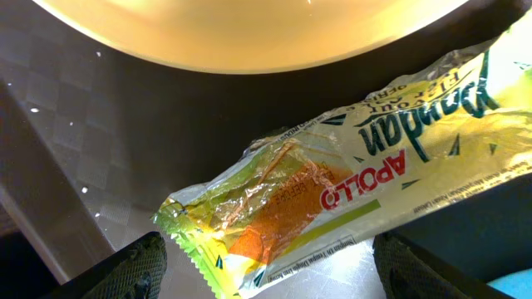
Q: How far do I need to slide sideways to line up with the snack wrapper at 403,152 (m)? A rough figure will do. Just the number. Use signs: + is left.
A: -0.04
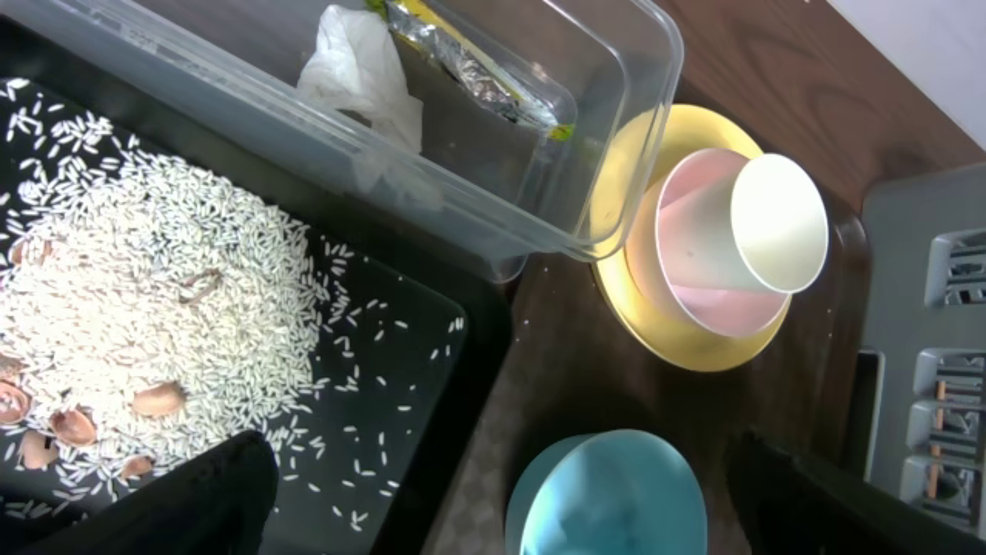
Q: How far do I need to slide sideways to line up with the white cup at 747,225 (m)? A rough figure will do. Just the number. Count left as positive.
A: -0.14
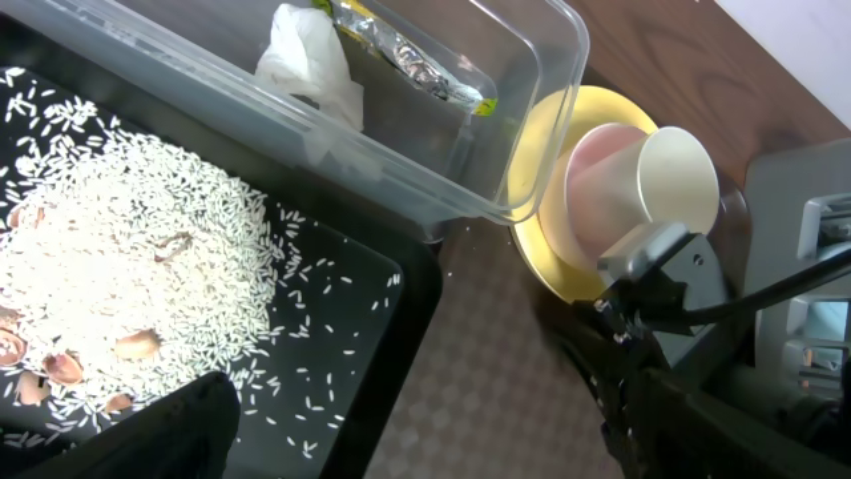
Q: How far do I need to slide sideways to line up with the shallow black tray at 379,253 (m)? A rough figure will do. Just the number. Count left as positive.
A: 0.03
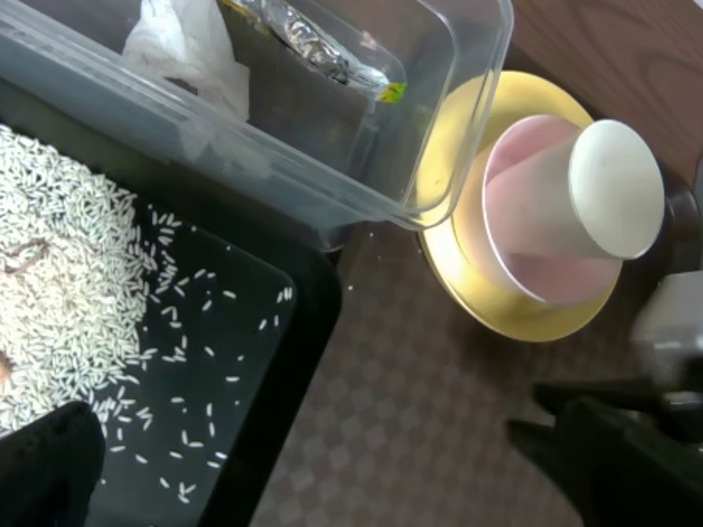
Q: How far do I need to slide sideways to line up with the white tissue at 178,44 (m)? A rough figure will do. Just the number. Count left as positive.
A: 0.07
